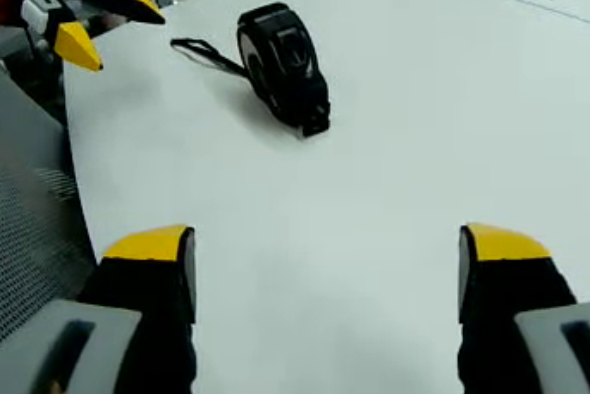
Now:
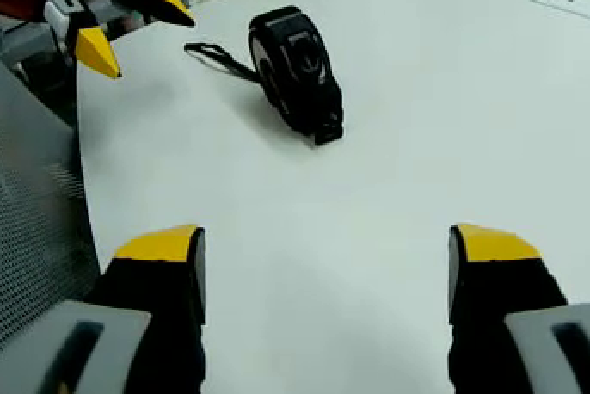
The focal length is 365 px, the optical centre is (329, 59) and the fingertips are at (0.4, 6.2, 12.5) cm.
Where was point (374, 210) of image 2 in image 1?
[362, 202]
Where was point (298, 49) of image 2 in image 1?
[286, 44]
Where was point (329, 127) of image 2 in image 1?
[317, 121]
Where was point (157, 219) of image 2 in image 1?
[145, 218]
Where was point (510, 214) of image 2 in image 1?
[497, 208]
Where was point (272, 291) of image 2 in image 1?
[263, 286]
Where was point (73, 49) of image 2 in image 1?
[53, 45]
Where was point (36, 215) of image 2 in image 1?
[27, 213]
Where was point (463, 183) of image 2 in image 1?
[449, 177]
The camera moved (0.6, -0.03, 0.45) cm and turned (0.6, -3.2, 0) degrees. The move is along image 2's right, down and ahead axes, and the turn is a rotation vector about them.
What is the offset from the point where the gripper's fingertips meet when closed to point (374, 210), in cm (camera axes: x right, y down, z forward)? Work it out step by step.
In image 1: (362, 202)
Lens distortion: small
Corrected for the turn = (362, 202) rotated by (-0.6, 3.2, 0) degrees = (383, 207)
Disparity in x = 383 - 374 = 9 px, too small to triangulate
Depth by eye: about 21.0 cm
Right of the camera: about 2.8 cm
Down from the camera: about 9.3 cm
From the fingertips = (right, down, depth) - fingertips = (2.8, 9.3, 21.0) - (0.4, 6.2, 12.5) = (2.4, 3.1, 8.5) cm
Is that point where the fingertips would close? no
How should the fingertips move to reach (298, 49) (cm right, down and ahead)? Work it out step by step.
In image 1: (286, 44)
Lens distortion: small
Corrected for the turn = (286, 44) rotated by (-0.6, 3.2, 0) degrees = (307, 48)
Disparity in x = 307 - 298 = 9 px, too small to triangulate
Depth by eye: about 26.1 cm
Right of the camera = (x - centre x) * depth / focal length = (298 - 329) * 26.1 / 365 = -2.2 cm
Down from the camera = (y - centre y) * depth / focal length = (49 - 59) * 26.1 / 365 = -0.7 cm
From the fingertips = (right, down, depth) - fingertips = (-2.2, -0.7, 26.1) - (0.4, 6.2, 12.5) = (-2.6, -6.9, 13.6) cm
Is that point where the fingertips would close? no
